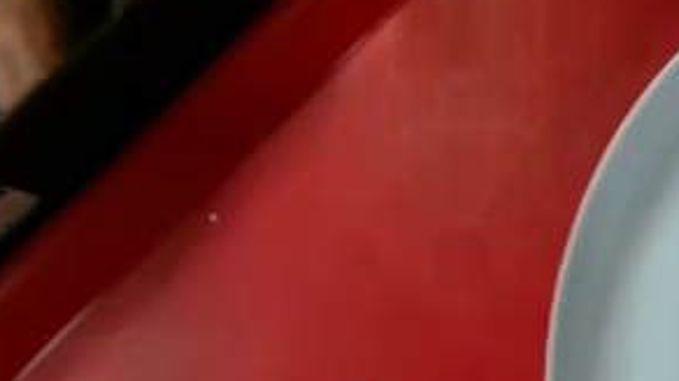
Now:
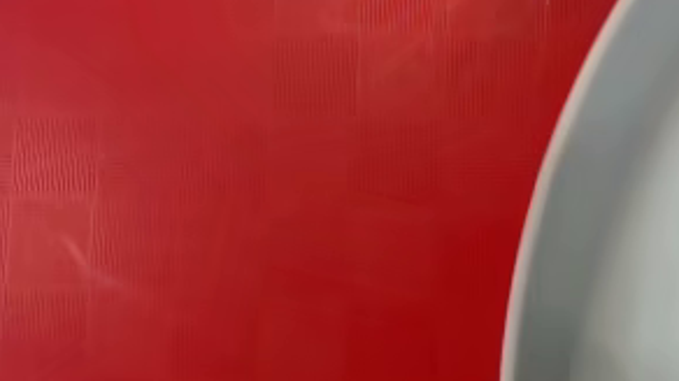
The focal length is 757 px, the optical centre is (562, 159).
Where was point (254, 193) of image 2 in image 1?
[427, 344]
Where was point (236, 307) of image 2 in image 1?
out of view
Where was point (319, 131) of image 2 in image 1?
[468, 301]
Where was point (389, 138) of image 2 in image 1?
[512, 304]
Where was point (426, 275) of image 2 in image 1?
out of view
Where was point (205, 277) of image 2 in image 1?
out of view
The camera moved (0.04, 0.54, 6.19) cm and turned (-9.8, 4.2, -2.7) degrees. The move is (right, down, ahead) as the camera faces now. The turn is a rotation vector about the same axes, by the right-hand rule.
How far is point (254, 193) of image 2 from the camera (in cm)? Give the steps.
In image 1: (427, 344)
Lens distortion: small
With the camera's turn undone = (427, 344) rotated by (9.8, -4.2, 2.7) degrees = (368, 205)
Parallax in x = 368 - 254 = 114 px
Pixels from centre = 368 - 562 = -194 px
Depth = (focal length * move right - pixels from centre * move ahead) / parallax = (757 * 0.04 - (-194) * 6.19) / 114 = (30.28 - (-1200.86)) / 114 = 1231.14 / 114 = 10.8 cm
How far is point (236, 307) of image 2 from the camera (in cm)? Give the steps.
In image 1: out of view, so can't triangulate
Depth: about 10.6 cm
